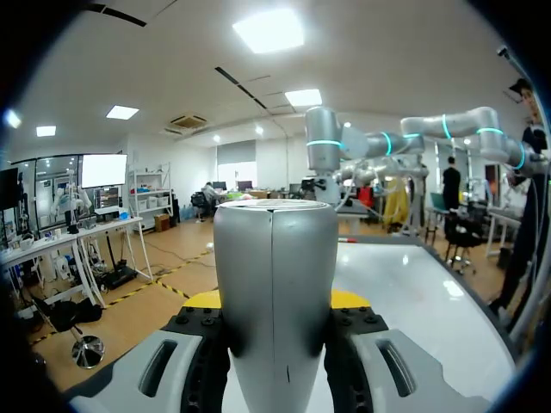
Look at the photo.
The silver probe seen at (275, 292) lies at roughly 0.06m from the camera.
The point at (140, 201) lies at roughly 3.40m from the camera.
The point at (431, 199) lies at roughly 1.89m from the camera.
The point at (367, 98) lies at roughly 2.59m from the camera.
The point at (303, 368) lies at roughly 0.07m from the camera.
